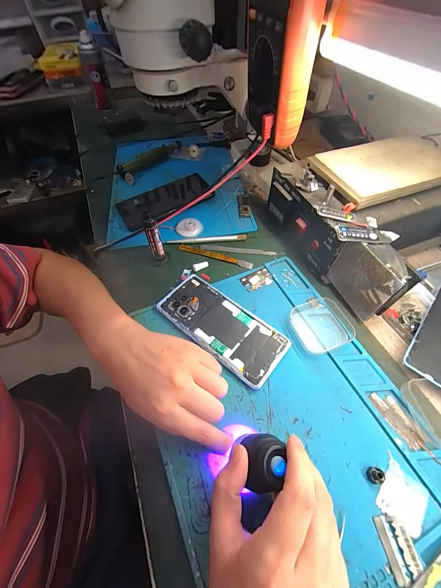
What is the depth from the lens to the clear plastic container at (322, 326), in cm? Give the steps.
Edge pixels: (308, 299), (335, 349)
True size across the line of sight ≈ 6.9 cm
Size in the image = √((335 − 308)² + (349 − 299)²) = 57 px
Focal length ≈ 250 px
Distance from the camera = focal length × true size ÷ size in the image = 250 × 6.9 ÷ 57 = 30.3 cm
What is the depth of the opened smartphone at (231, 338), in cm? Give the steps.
Edge pixels: (173, 288), (274, 368)
True size across the line of sight ≈ 16.1 cm
Size in the image = √((274 − 173)² + (368 − 288)²) = 129 px
Distance from the camera = focal length × true size ÷ size in the image = 250 × 16.1 ÷ 129 = 31.2 cm
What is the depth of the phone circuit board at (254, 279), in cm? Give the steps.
Edge pixels: (243, 286), (269, 273)
True size across the line of sight ≈ 4.3 cm
Size in the image = √((269 − 243)² + (286 − 273)²) = 29 px
Distance from the camera = focal length × true size ÷ size in the image = 250 × 4.3 ÷ 29 = 37.1 cm
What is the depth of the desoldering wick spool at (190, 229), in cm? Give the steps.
Edge pixels: (175, 228), (203, 228)
True size across the line of sight ≈ 4.8 cm
Size in the image = 203 − 175 = 28 px
Distance from the camera = focal length × true size ÷ size in the image = 250 × 4.8 ÷ 28 = 42.9 cm
